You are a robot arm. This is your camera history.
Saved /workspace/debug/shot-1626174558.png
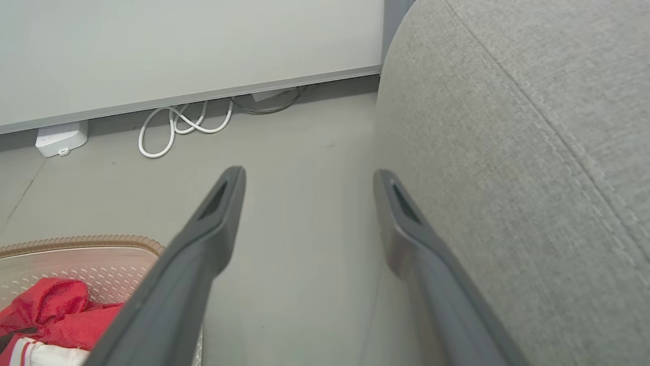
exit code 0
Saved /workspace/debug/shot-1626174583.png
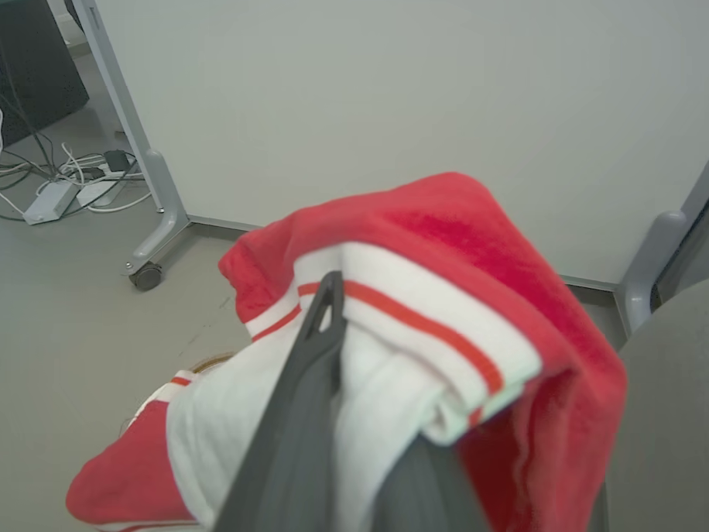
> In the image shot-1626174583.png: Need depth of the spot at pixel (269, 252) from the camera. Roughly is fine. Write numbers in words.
fifteen centimetres
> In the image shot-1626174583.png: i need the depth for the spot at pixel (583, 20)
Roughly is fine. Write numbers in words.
forty-four centimetres
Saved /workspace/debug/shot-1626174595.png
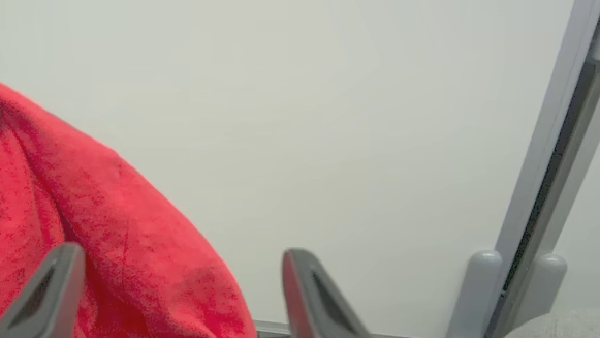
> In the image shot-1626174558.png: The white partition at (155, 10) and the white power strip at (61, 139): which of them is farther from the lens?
the white power strip
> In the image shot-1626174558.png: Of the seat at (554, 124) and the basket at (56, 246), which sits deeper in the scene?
the basket
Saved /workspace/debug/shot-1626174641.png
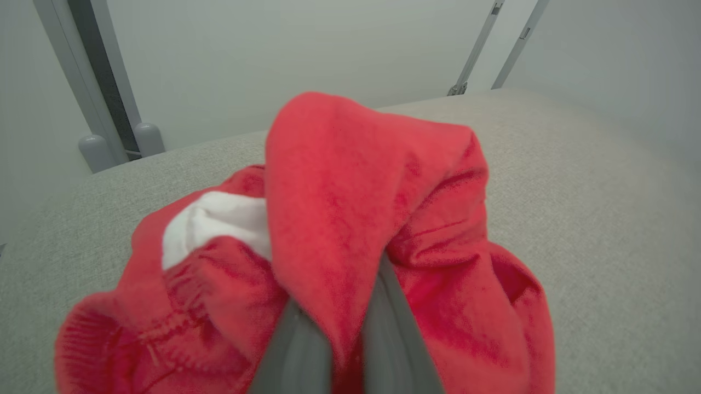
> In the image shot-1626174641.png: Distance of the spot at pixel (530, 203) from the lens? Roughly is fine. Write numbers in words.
twenty-seven centimetres
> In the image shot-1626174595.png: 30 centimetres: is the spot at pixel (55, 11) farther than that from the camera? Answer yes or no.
yes
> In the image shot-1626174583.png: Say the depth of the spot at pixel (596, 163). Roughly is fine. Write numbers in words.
fifty-four centimetres
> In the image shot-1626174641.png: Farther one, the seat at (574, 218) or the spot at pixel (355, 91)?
the spot at pixel (355, 91)
